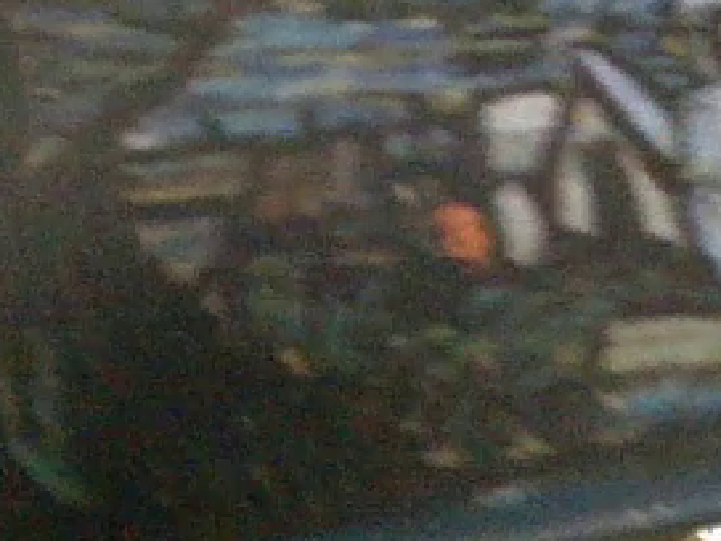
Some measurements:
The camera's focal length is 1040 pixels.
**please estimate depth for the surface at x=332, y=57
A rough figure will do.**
Roughly 5 centimeters.

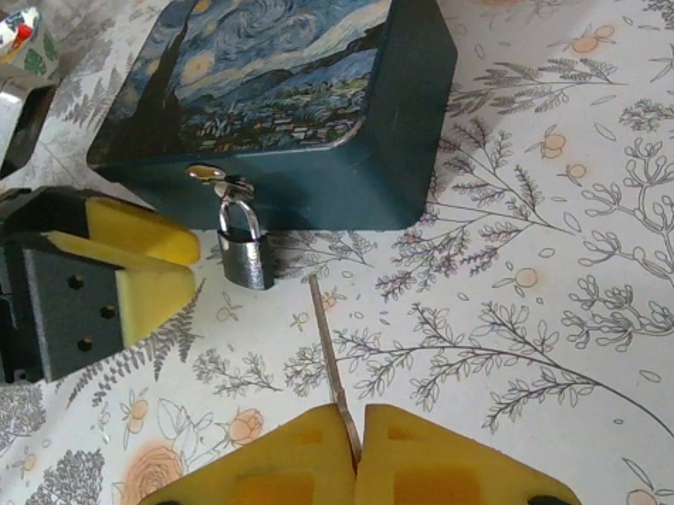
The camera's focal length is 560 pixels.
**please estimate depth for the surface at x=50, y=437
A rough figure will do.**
Roughly 32 centimeters.

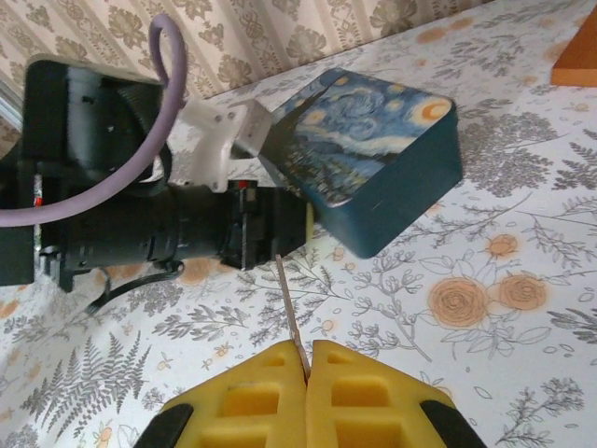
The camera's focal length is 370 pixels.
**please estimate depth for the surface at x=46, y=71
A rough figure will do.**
Roughly 18 centimeters.

